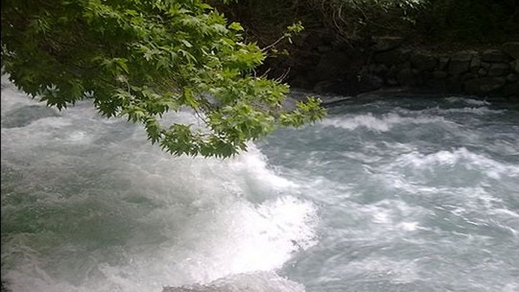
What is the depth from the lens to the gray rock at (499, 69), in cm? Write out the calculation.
Opposite edges: (488, 70), (508, 69)
Real size across the view ≈ 37.1 cm
Size in pixels = √((508 − 488)² + (70 − 69)²) = 20 px
Focal length ≈ 510 px
Depth = focal length × real size ÷ size in pixels = 510 × 37.1 ÷ 20 = 946.0 cm
